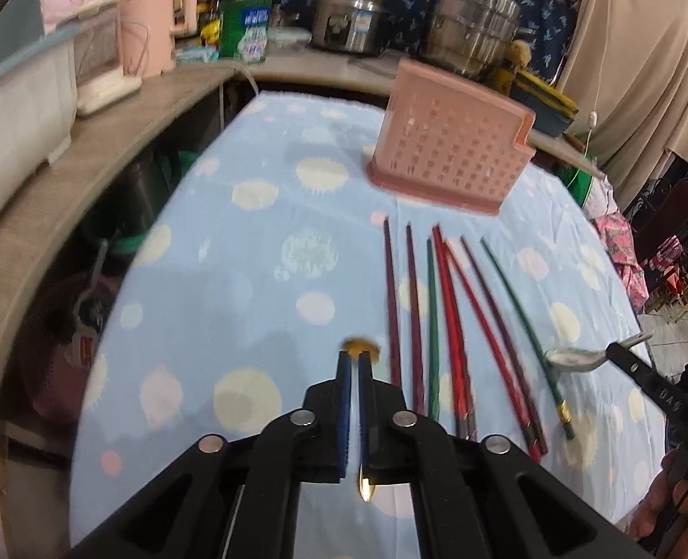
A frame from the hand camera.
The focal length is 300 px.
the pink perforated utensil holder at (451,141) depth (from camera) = 27.8 centimeters.
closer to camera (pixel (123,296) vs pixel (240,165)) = Pixel (123,296).
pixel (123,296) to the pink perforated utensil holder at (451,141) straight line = 34.8 centimeters.
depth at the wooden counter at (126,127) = 28.5 centimeters.
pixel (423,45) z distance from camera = 68.6 centimeters.
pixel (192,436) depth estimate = 15.5 centimeters.
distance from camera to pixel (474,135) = 26.8 centimeters.
